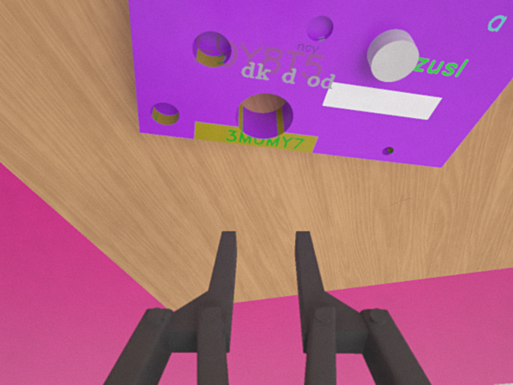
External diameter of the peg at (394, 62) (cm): 2cm
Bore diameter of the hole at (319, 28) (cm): 1cm
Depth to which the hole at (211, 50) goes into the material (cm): 1cm
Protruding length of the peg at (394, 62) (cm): 1cm
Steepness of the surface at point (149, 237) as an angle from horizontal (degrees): 0°
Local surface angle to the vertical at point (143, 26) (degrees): 90°
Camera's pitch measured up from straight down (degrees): 51°
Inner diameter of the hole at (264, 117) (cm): 3cm
